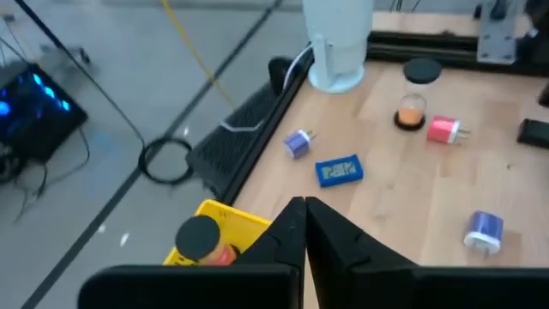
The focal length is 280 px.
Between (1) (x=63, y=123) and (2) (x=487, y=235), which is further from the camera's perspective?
(1) (x=63, y=123)

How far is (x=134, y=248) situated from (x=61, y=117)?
1.351 m

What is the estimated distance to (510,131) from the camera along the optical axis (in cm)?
38.3

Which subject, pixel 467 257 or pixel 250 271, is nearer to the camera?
pixel 250 271

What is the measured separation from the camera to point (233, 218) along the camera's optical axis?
0.350 metres

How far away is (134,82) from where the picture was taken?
2.222 metres

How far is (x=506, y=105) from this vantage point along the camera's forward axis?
0.409m

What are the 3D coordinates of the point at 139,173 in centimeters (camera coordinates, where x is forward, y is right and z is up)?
(162.7, -80.7, -9.7)

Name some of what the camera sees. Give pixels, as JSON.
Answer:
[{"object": "yellow tray", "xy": [225, 225]}]

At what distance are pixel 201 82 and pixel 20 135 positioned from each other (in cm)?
124.3

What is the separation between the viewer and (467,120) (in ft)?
1.340

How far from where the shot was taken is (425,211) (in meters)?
0.344

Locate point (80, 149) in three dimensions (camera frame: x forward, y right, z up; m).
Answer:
(1.866, -1.331, 0.051)

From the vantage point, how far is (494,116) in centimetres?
40.3

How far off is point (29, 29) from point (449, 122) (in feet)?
13.891

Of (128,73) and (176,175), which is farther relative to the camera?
(128,73)

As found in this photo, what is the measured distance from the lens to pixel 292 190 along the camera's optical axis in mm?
399

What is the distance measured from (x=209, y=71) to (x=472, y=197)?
6.689 feet
